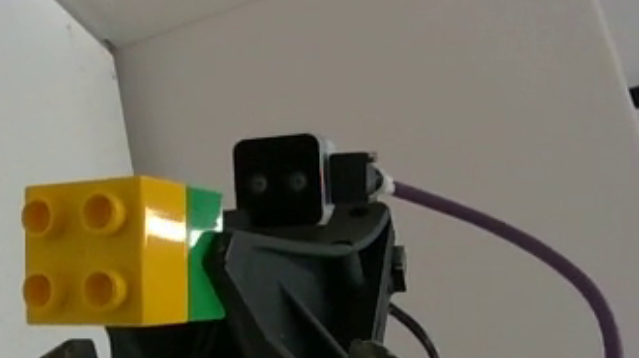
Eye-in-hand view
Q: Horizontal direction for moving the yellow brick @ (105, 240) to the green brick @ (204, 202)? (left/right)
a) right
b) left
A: a
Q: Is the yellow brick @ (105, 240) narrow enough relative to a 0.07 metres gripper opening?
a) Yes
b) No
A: a
